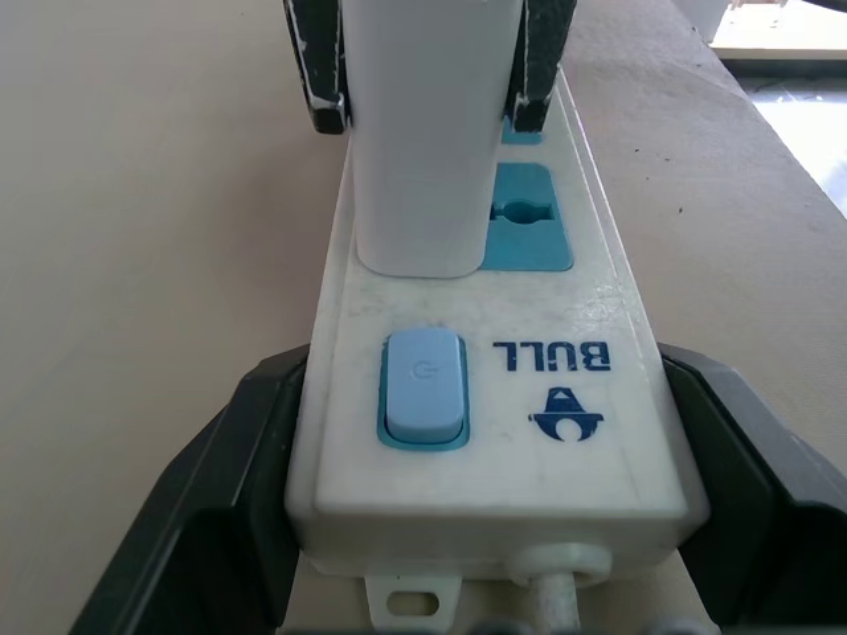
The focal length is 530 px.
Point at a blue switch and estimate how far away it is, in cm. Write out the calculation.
Location: (424, 386)
Opposite edges: (423, 327), (423, 450)
Size in the image = 450 − 327 = 123 px
Physical size ≈ 1.9 cm
Distance = focal length × physical size ÷ size in the image = 530 × 1.9 ÷ 123 = 8.2 cm
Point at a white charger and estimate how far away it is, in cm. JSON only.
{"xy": [424, 132], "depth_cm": 7.1}
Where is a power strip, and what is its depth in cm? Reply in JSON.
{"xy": [483, 398], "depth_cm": 7.8}
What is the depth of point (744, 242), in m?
0.147
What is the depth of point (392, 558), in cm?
7.8
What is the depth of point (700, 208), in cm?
15.7
